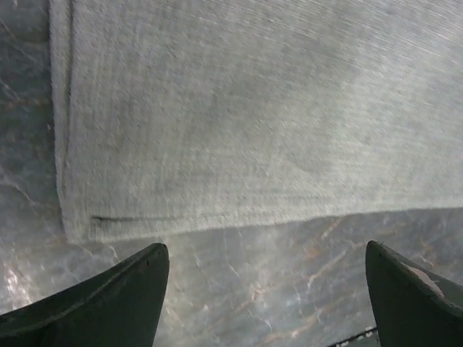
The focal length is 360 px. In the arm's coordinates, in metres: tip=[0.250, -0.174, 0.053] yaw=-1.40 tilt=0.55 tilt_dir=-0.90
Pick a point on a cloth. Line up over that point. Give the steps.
Cloth: at (252, 111)
Where the gripper would land: (222, 193)
Gap right in the image ≈ 0.016 m
Gap up in the image ≈ 0.041 m
Image right, in the arm's axes = (cos(yaw), sin(yaw)) = (cos(-1.40), sin(-1.40)) = (0.170, -0.985)
Image up, in the arm's axes = (-sin(yaw), cos(yaw)) = (0.985, 0.170)
Move = gap right × image right + gap up × image up = 0.016 × (0.170, -0.985) + 0.041 × (0.985, 0.170) = (0.043, -0.009) m
Target = tip + move = (0.250, -0.174) + (0.043, -0.009) = (0.293, -0.183) m
Distance to move = √(0.043² + (-0.009)²) = 0.044 m
Lined up before moving (within 0.02 m)? 0.044 ≥ 0.02, so no
